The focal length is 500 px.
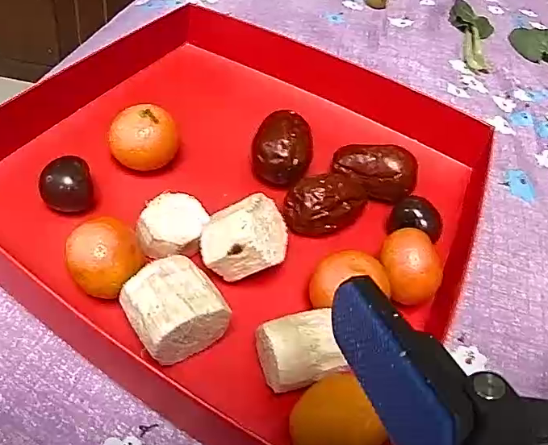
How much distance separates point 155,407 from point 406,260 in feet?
0.382

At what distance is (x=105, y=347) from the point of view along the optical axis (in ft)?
0.522

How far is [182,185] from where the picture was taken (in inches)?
9.94

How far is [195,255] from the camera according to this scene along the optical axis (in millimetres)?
220

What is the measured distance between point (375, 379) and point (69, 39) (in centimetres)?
164.7

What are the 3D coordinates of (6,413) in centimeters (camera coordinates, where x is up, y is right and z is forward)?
(-7.7, -9.4, 15.9)

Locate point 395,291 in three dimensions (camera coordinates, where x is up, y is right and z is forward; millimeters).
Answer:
(-30, 54, 210)

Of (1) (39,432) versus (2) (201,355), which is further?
(2) (201,355)

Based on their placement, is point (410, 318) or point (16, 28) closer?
point (410, 318)

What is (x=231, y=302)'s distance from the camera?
8.35 inches

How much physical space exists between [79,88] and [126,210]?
0.090 m

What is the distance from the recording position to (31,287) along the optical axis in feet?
0.540

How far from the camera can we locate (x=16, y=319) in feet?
0.612

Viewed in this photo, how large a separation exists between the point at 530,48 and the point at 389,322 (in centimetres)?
47.5

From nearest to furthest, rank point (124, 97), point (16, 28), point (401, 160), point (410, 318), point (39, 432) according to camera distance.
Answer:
point (39, 432)
point (410, 318)
point (401, 160)
point (124, 97)
point (16, 28)

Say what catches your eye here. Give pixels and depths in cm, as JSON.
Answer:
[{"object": "red tray", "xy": [47, 87], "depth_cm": 24.1}]

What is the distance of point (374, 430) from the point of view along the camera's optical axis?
155 millimetres

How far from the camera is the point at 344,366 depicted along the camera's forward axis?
0.184 meters
